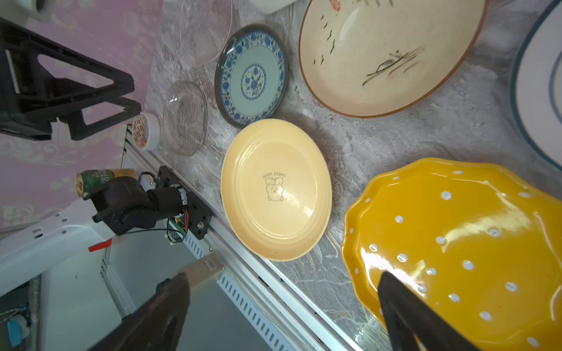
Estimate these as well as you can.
Input: Distance, please: fingertips to the dotted yellow plate @ [451, 224]. Report lengths in meters.
Output: 0.205 m
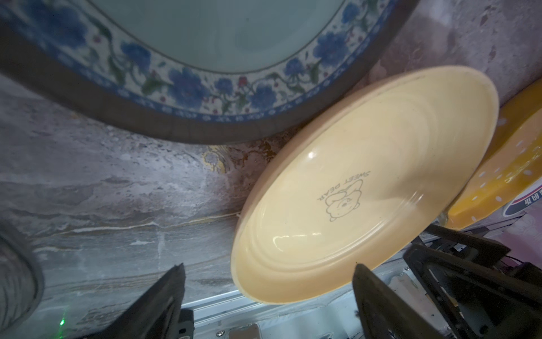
Input: Distance, please: fingertips to the pale yellow plate @ [367, 174]. Report lengths in meters.
Output: 0.103 m
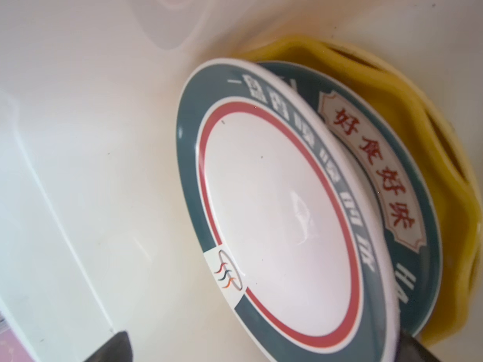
Input: Distance, please: fingertips to the yellow scalloped plate @ [425, 131]. Report lengths in meters.
Output: 0.097 m
